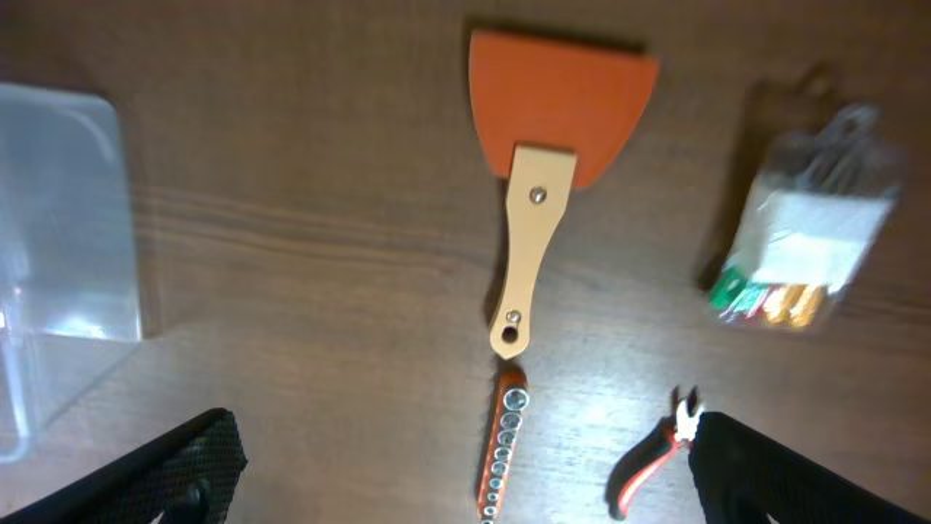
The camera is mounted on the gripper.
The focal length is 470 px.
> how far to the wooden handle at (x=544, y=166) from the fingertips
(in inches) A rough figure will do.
8 inches
